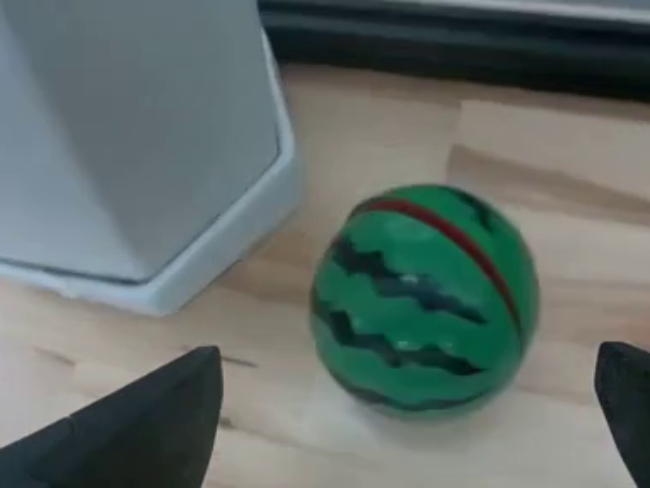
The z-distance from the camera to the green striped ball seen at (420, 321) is 5.3 inches.
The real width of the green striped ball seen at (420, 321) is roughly 2.4 inches.
